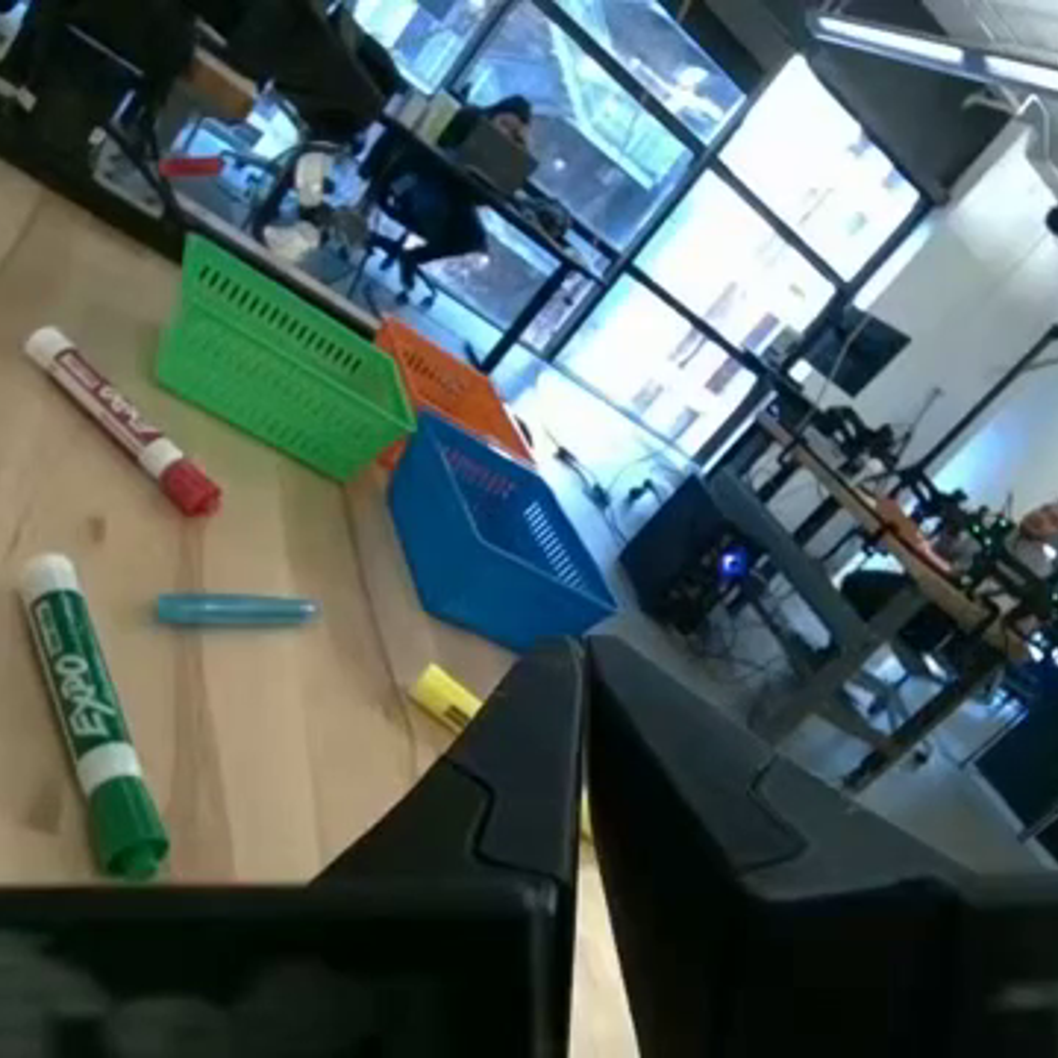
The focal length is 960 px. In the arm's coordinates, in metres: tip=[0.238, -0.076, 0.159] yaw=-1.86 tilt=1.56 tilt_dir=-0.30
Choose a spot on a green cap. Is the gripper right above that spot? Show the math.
Green cap: at (121, 812)
Going straight down, the gripper lands: below the image
Gap right in the image ≈ -0.026 m
Gap up in the image ≈ 0.120 m
Image right, in the arm's axes = (cos(yaw), sin(yaw)) = (cos(-1.86), sin(-1.86)) = (-0.285, -0.958)
Image up, in the arm's axes = (-sin(yaw), cos(yaw)) = (0.958, -0.285)
Move = gap right × image right + gap up × image up = -0.026 × (-0.285, -0.958) + 0.120 × (0.958, -0.285) = (0.122, -0.009) m
Goal = tip + move = (0.238, -0.076) + (0.122, -0.009) = (0.360, -0.085) m
Distance to move = √(0.122² + (-0.009)²) = 0.122 m
Lined up (within 0.02 m)? 0.122 ≥ 0.02, so no
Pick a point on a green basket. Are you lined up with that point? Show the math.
Green basket: at (260, 357)
Going straight down, the gripper lands: below the image
Gap right in the image ≈ -0.086 m
Gap up in the image ≈ 0.417 m
Image right, in the arm's axes = (cos(yaw), sin(yaw)) = (cos(-1.86), sin(-1.86)) = (-0.285, -0.958)
Image up, in the arm's axes = (-sin(yaw), cos(yaw)) = (0.958, -0.285)
Move = gap right × image right + gap up × image up = -0.086 × (-0.285, -0.958) + 0.417 × (0.958, -0.285) = (0.424, -0.036) m
Goal = tip + move = (0.238, -0.076) + (0.424, -0.036) = (0.662, -0.112) m
Distance to move = √(0.424² + (-0.036)²) = 0.426 m
Lined up (within 0.02 m)? 0.426 ≥ 0.02, so no
